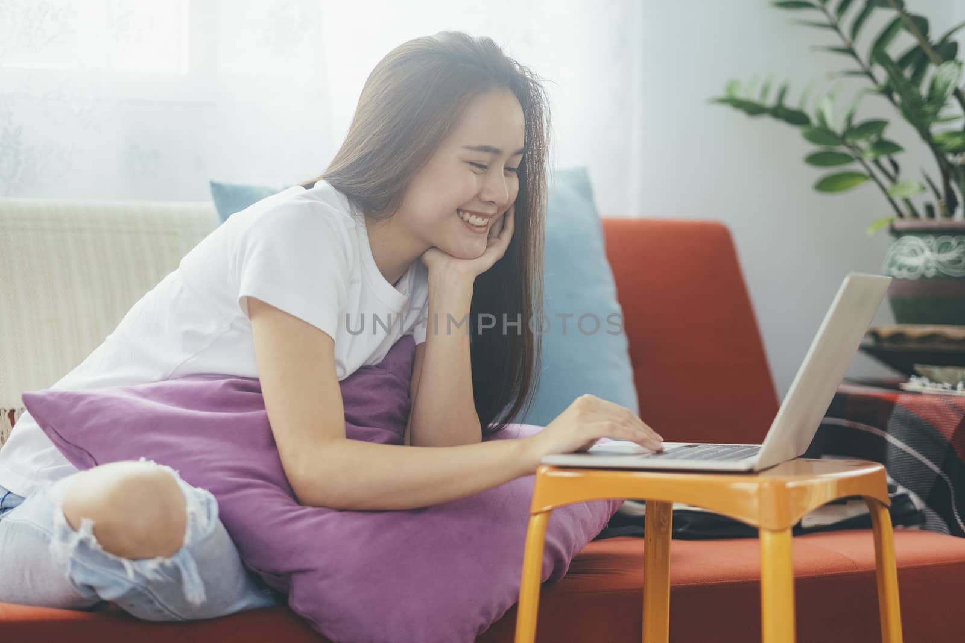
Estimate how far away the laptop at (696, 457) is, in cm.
226.2
